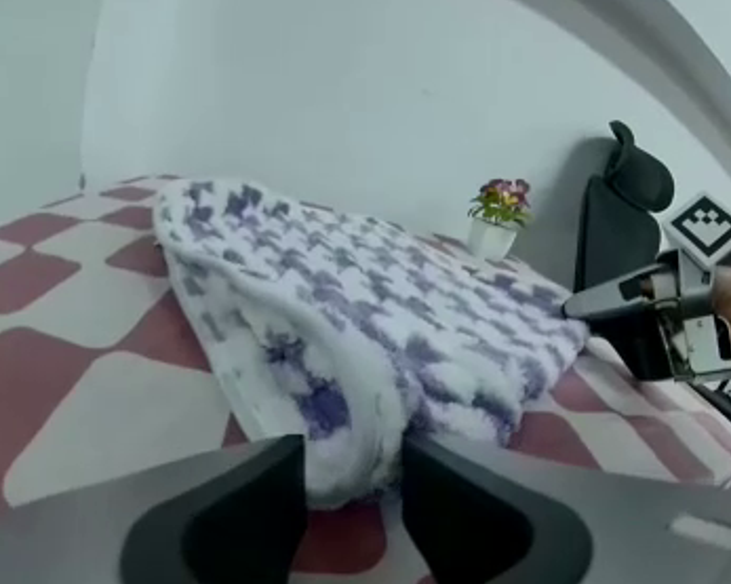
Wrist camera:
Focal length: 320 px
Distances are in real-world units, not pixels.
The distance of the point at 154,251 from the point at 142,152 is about 504 mm.
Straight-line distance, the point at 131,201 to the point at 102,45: 297 mm.
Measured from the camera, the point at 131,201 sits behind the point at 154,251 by 102 mm.
